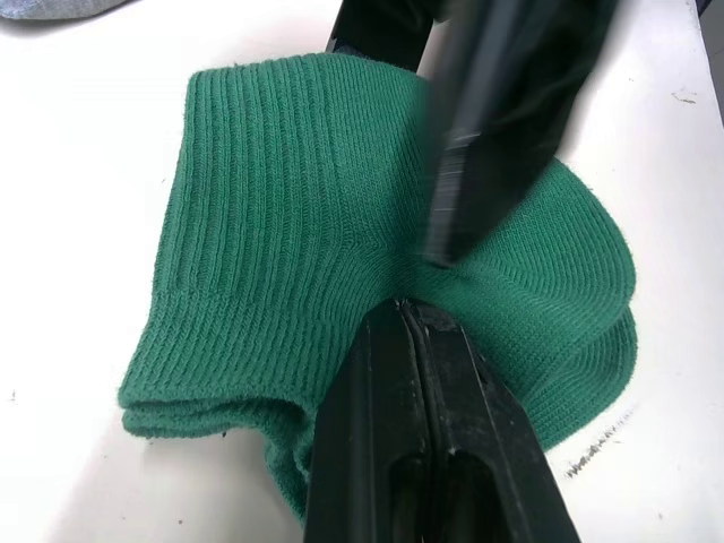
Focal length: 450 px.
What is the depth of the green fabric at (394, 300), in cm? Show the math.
Actual size ≈ 9.6 cm
Edge pixels: (158, 247), (635, 355)
Apparent size = sqrt((635 - 158)^2 + (355 - 247)^2) = 489 px
Depth = focal length * actual size / apparent size = 450 * 9.6 / 489 = 8.8 cm
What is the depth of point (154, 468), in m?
0.086
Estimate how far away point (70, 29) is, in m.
0.165
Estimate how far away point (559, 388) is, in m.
0.086
